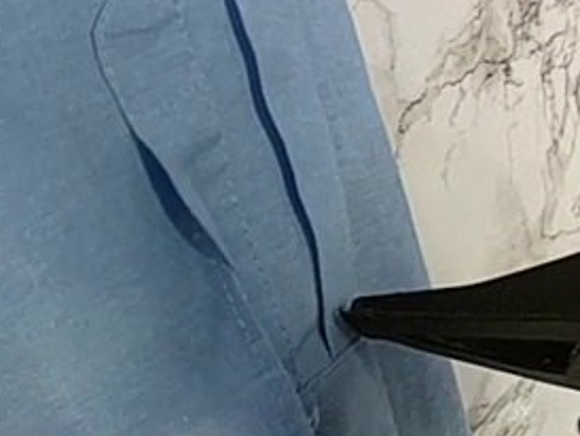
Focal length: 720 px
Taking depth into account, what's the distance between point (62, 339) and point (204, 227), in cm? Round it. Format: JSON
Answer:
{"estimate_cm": 4}
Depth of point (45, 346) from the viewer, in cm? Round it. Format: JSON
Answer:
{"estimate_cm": 13}
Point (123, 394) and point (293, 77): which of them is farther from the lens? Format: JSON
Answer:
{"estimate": "point (293, 77)"}
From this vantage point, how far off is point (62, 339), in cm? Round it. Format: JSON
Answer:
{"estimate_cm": 13}
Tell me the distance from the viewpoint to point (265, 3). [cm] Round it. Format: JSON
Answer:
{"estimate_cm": 17}
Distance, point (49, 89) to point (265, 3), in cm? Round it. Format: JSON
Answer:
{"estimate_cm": 6}
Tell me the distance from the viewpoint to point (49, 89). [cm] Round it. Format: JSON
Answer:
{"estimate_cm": 13}
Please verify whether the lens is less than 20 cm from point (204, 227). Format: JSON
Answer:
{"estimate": true}
